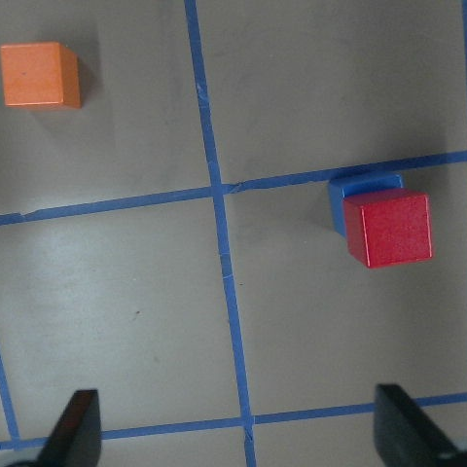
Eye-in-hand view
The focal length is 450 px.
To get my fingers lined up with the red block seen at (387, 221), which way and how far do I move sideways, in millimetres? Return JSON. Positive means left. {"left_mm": -126}
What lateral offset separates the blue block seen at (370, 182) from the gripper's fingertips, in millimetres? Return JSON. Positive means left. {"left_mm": -128}
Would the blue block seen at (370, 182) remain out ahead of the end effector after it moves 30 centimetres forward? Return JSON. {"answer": false}
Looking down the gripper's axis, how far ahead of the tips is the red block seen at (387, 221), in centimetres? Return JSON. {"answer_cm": 18.0}
